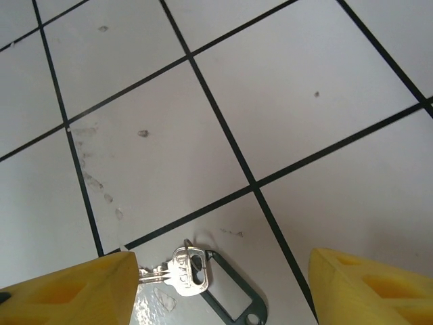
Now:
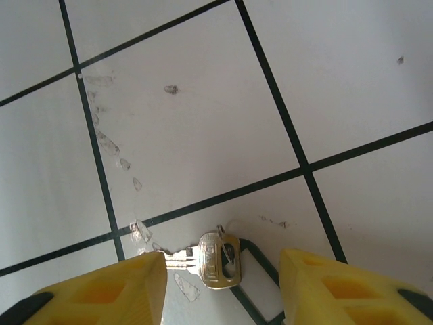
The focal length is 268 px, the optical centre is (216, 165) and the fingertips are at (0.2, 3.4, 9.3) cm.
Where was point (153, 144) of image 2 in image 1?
[131, 179]
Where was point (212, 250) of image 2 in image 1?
[183, 262]
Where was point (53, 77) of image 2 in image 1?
[46, 133]
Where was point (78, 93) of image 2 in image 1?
[68, 144]
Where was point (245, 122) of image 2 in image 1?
[203, 153]
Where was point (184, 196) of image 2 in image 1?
[158, 219]
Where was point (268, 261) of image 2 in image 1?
[230, 267]
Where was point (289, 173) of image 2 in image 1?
[241, 191]
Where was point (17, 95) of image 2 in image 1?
[16, 150]
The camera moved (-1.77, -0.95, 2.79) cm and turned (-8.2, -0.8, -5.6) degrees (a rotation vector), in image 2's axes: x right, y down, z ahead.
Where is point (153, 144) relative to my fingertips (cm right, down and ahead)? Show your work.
Same point in image 1: (131, 179)
Lens distortion: small
Without the rotation = (131, 179) rotated by (8.2, 0.8, 5.6) degrees = (136, 132)
Shift in x = 136 - 153 = -17 px
Pixels from centre = 136 - 216 = -80 px
Depth = (focal length * move right - pixels from centre * move ahead) / shift = (268 * (-1.77) - (-80) * 2.79) / (-17) = (-474.36 - (-223.2)) / (-17) = -251.16 / (-17) = 14.8 cm
Right of the camera = (x - centre x) * depth / focal length = (153 - 216) * 14.8 / 268 = -3.5 cm
Down from the camera = (y - centre y) * depth / focal length = (144 - 165) * 14.8 / 268 = -1.2 cm
Offset = (right, down, depth) - fingertips = (-3.5, -1.2, 14.8) - (0.2, 3.4, 9.3) = (-3.7, -4.6, 5.5) cm
Would closing now pinch that exact spot? no
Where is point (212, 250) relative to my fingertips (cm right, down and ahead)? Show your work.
Same point in image 1: (183, 262)
Lens distortion: small
Without the rotation = (183, 262) rotated by (8.2, 0.8, 5.6) degrees = (181, 217)
Shift in y = 217 - 250 = -33 px
Pixels from centre = 217 - 165 = 52 px
Depth = (focal length * move down - pixels from centre * move ahead) / shift = (268 * (-0.95) - 52 * 2.79) / (-33) = (-254.6 - 145.08) / (-33) = -399.68 / (-33) = 12.1 cm
Right of the camera = (x - centre x) * depth / focal length = (212 - 216) * 12.1 / 268 = -0.2 cm
Down from the camera = (y - centre y) * depth / focal length = (250 - 165) * 12.1 / 268 = 3.8 cm
Offset = (right, down, depth) - fingertips = (-0.2, 3.8, 12.1) - (0.2, 3.4, 9.3) = (-0.4, 0.4, 2.8) cm
Would closing now pinch that exact spot? no
